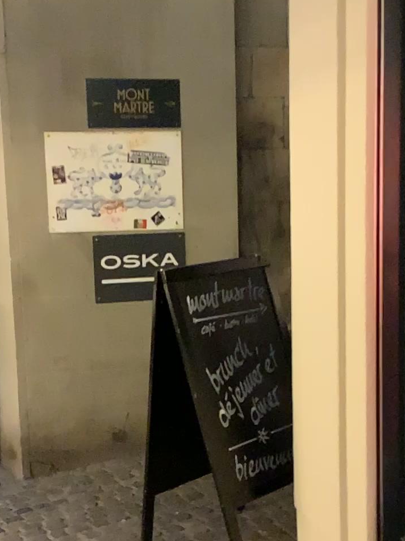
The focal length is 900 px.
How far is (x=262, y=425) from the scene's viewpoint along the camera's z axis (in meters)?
3.78

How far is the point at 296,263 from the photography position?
3131 millimetres

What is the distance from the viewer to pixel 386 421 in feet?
9.62

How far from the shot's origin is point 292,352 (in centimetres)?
324

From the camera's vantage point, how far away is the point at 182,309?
364 cm

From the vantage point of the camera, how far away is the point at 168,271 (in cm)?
375

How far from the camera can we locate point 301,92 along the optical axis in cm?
300

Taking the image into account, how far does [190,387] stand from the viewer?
3.55 meters

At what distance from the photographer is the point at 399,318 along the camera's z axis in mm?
2898
